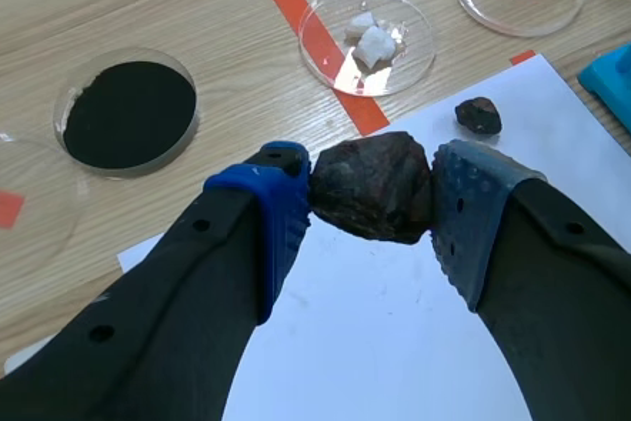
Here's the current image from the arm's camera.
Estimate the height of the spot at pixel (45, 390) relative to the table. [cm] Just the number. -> 22.7
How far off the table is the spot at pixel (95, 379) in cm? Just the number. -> 22.6
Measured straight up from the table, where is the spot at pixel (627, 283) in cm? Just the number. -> 21.9
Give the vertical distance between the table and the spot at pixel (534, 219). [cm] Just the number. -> 20.3
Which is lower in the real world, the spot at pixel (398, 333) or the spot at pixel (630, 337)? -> spot at pixel (398, 333)
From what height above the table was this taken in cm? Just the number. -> 30.0
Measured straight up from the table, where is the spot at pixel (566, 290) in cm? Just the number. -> 20.6
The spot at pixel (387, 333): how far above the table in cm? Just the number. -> 0.0
